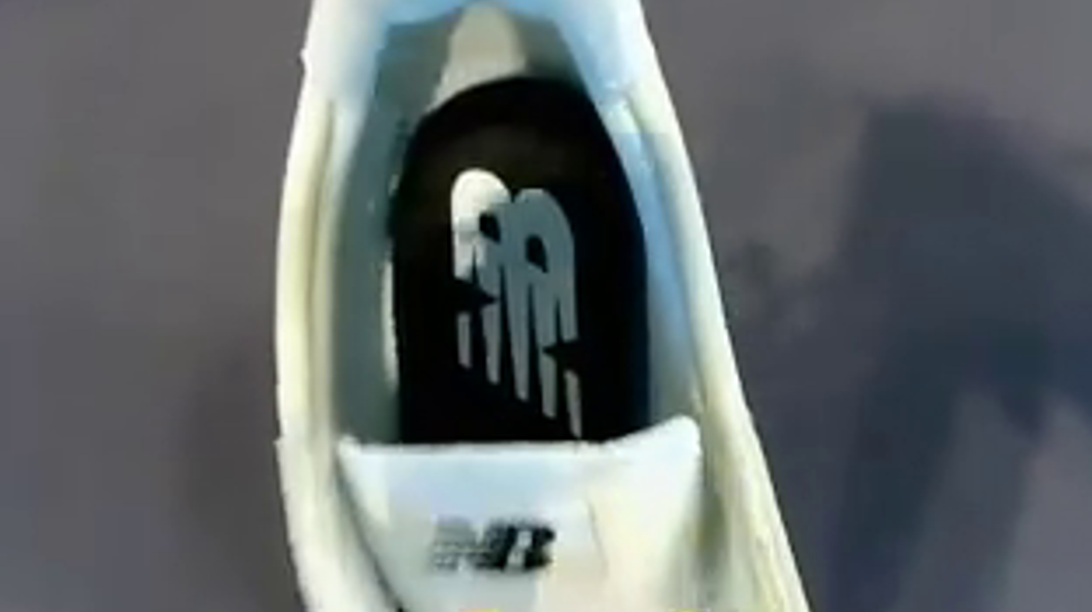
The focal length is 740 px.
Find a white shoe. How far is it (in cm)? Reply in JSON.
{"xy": [516, 424], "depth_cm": 16.5}
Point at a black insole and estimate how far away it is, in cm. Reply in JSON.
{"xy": [523, 330], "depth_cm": 16.2}
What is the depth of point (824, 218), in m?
0.213
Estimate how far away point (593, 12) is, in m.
0.091
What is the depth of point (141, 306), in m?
0.186
